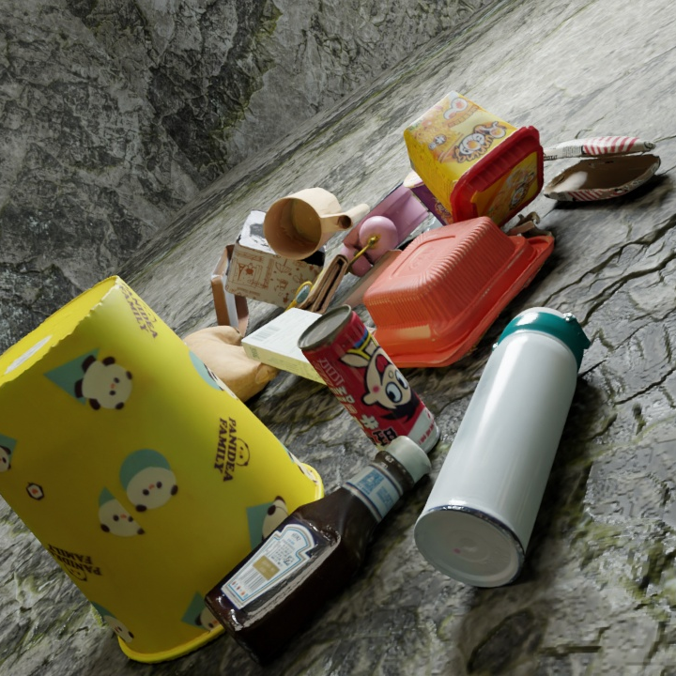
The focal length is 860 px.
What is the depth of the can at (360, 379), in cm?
69.7
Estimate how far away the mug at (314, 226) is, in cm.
116.7
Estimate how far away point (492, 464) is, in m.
0.550
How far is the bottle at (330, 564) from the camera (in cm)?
64.4
